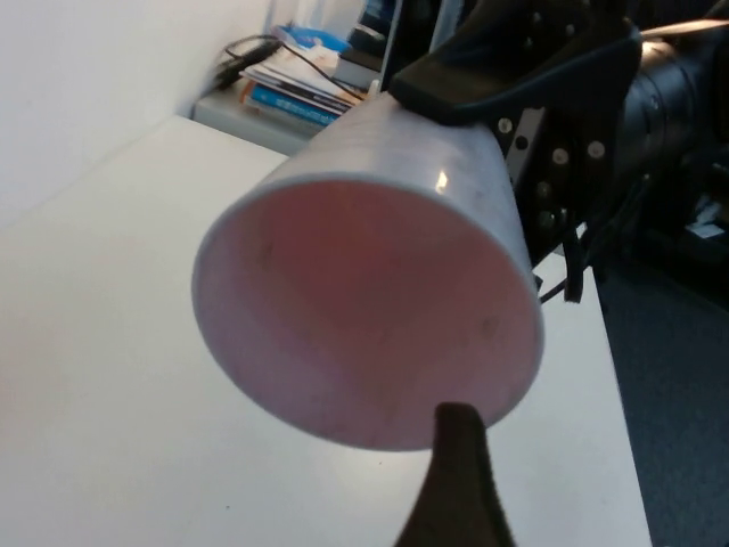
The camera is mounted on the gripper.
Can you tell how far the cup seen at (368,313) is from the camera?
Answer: about 199 millimetres
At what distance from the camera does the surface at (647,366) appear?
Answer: about 2266 millimetres
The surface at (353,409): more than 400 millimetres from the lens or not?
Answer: no
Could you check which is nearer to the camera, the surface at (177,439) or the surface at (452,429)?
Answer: the surface at (452,429)
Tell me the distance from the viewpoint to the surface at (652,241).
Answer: about 2839 millimetres
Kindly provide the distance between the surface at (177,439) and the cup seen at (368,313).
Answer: about 364 millimetres
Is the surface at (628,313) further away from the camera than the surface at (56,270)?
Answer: yes
